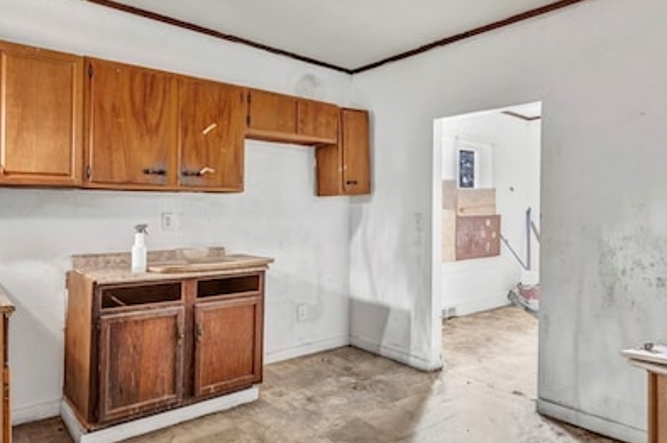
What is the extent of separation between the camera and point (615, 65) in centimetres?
280

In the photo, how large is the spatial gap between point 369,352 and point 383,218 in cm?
124

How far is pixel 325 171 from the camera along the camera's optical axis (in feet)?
13.4

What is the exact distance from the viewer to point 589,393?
9.44ft

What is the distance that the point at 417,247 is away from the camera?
153 inches

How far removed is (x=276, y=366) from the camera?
3.81m

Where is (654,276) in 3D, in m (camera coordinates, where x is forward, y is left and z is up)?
(2.68, -1.79, -0.31)

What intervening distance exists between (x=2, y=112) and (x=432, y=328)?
329 cm

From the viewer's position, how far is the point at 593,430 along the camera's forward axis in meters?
2.85

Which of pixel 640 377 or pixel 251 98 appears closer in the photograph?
pixel 640 377

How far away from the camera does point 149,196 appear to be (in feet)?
10.3

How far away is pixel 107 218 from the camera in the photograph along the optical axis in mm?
2971

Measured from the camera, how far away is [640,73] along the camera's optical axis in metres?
2.71

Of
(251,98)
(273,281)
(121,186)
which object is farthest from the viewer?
(273,281)

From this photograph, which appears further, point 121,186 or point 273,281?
point 273,281

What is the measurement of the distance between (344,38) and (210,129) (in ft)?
4.33

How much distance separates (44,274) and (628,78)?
145 inches

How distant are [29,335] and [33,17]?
1924mm

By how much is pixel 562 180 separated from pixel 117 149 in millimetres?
2774

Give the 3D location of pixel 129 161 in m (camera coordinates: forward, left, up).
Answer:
(2.68, 1.24, 0.36)

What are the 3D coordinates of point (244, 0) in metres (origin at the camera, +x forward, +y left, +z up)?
(2.91, 0.58, 1.43)

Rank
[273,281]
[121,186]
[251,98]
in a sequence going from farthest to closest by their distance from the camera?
[273,281], [251,98], [121,186]
